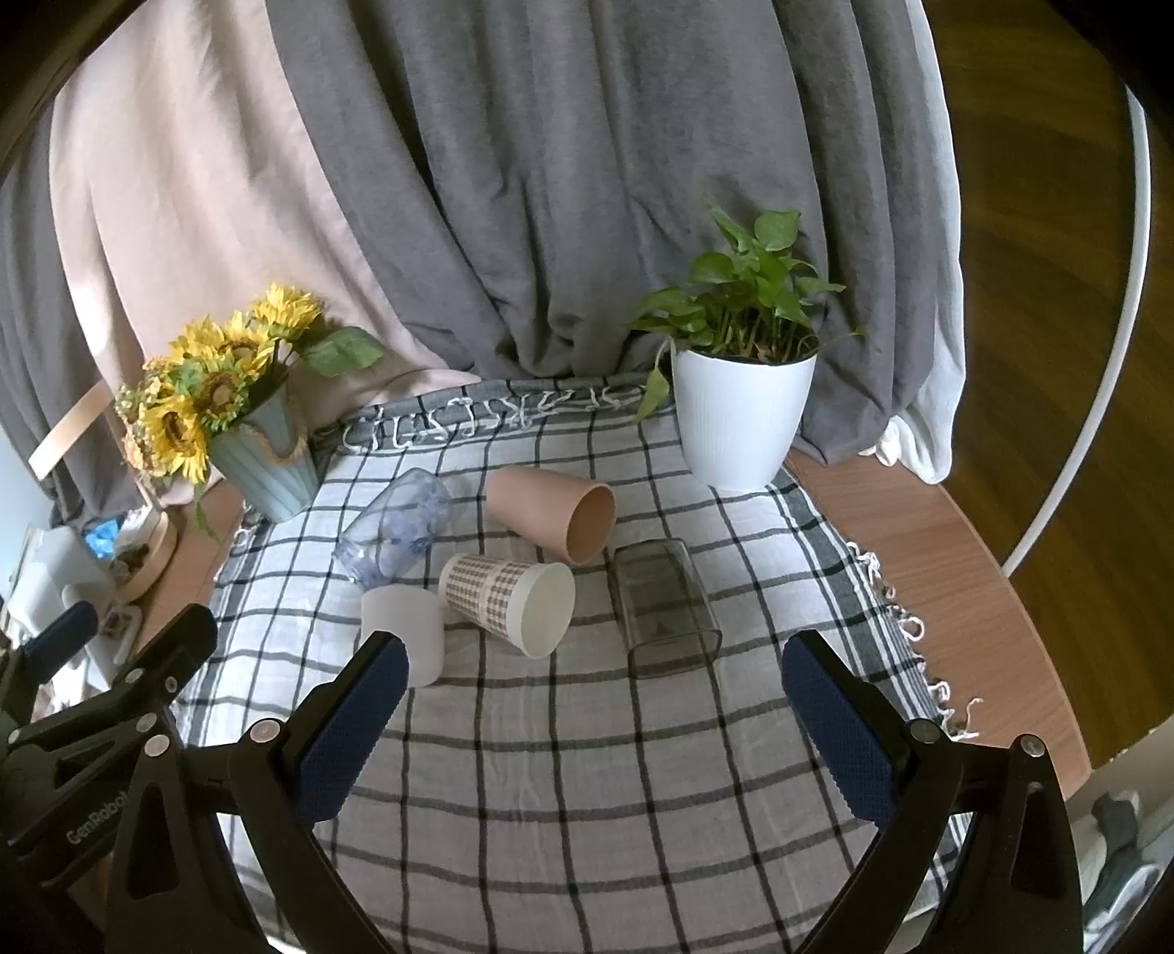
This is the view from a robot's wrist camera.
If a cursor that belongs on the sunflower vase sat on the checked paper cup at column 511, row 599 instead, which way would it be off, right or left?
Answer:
Right.
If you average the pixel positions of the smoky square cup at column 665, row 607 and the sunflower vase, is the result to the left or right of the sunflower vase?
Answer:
Right.
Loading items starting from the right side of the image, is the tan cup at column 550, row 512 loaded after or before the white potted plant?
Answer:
After.
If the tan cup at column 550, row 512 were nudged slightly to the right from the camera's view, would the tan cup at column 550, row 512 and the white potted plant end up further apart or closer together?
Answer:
Closer together.
